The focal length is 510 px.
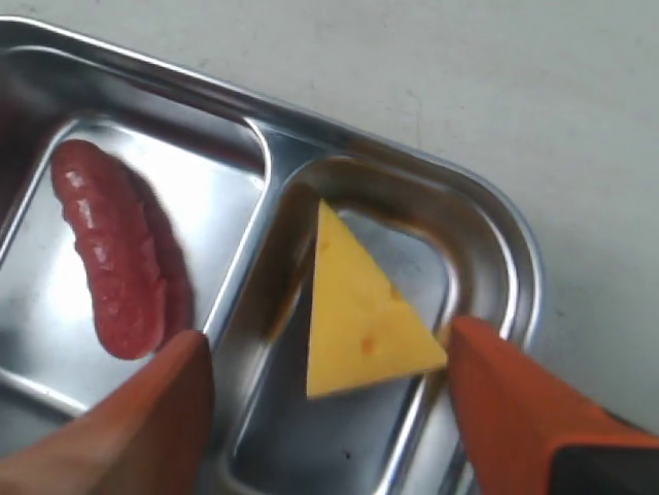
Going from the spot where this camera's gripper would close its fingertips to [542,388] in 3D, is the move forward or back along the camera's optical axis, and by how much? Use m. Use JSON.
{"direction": "back", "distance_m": 0.035}

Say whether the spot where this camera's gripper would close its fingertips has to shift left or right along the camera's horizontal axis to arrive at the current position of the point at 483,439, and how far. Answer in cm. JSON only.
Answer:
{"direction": "right", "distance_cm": 2.9}

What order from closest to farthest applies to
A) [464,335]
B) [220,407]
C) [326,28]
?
[464,335], [220,407], [326,28]

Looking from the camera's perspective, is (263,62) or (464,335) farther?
(263,62)

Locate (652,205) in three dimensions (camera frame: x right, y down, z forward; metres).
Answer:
(0.127, -0.008, 0.201)

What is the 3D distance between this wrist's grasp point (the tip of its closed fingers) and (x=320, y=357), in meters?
0.055

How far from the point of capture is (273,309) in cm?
20.3

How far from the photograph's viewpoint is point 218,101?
0.559 feet

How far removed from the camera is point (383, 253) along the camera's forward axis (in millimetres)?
209

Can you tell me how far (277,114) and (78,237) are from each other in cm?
9.5

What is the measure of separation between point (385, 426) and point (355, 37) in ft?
0.533

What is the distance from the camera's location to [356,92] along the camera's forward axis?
0.719ft

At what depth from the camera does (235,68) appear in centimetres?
22.7

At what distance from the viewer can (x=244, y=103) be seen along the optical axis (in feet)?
0.545

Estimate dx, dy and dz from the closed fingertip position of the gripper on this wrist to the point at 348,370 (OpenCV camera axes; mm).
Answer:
(5, 15, 53)

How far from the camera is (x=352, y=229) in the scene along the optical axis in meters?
0.211

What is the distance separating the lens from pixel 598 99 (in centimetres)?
20.8

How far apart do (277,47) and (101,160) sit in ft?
0.293

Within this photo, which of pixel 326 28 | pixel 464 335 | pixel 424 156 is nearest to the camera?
pixel 464 335

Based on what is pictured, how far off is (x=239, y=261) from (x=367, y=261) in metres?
0.045

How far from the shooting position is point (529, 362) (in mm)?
95

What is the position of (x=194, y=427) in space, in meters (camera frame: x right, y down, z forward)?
(-0.027, 0.041, 0.105)

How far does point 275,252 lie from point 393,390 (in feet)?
0.243

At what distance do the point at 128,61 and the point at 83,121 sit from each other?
0.228ft

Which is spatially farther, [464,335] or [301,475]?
[301,475]

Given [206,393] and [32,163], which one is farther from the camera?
[32,163]

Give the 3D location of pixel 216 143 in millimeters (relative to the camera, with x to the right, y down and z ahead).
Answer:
(-46, -34, 212)
